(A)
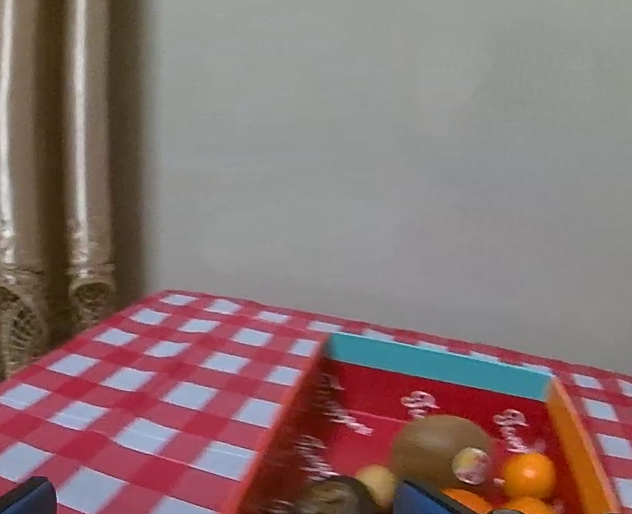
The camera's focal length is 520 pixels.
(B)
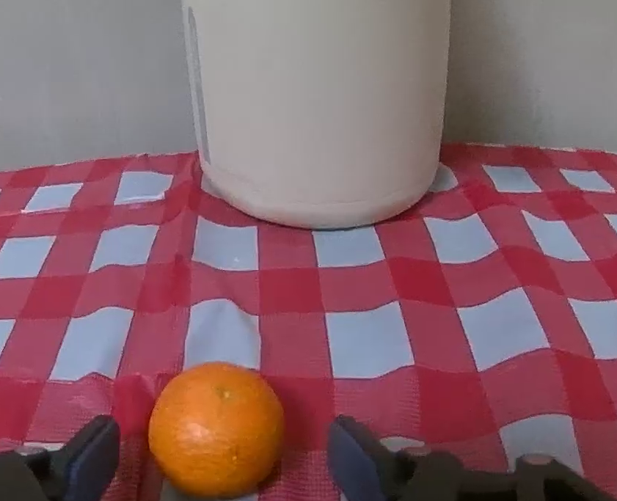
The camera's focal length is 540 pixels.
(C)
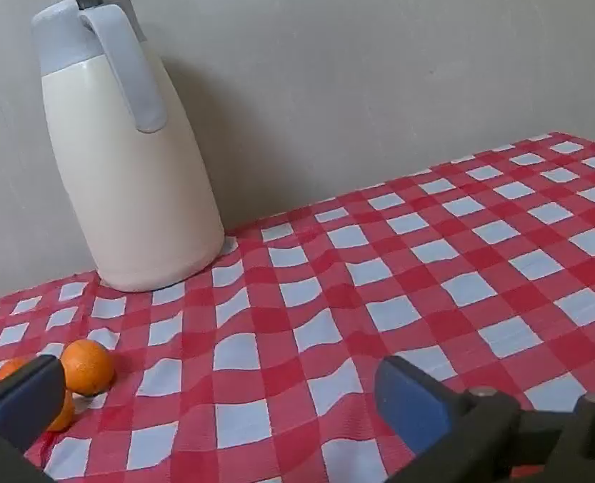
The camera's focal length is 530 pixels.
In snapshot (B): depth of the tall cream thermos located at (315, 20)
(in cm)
20.5

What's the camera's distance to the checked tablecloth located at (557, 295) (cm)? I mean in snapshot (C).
31.7

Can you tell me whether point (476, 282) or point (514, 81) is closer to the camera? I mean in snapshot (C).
point (476, 282)

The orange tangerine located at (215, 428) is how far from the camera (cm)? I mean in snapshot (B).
13.5

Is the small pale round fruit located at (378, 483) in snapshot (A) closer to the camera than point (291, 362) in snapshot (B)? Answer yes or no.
no

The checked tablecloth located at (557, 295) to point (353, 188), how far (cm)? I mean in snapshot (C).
32.5

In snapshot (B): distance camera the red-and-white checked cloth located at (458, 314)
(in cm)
21.5

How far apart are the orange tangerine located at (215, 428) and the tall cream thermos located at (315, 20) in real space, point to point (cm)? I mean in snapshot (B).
15.7

